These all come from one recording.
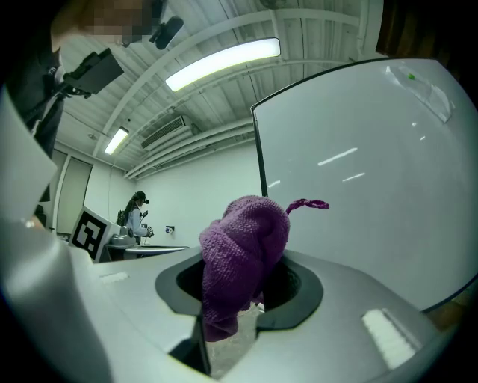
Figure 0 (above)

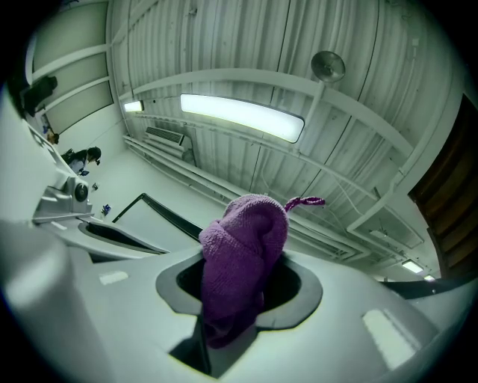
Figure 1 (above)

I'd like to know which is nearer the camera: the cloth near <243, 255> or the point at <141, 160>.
The cloth near <243, 255>.
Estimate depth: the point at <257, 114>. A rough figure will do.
Roughly 0.7 metres.
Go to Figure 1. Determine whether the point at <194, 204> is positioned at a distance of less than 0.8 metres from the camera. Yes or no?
No.
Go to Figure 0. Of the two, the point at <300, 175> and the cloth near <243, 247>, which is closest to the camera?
The cloth near <243, 247>.
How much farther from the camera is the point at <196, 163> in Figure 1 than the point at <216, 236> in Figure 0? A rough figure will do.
2.0 metres.
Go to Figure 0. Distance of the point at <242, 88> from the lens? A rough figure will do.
Roughly 1.3 metres.
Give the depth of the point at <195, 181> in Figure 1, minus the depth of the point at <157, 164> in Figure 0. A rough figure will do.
-0.5 metres.
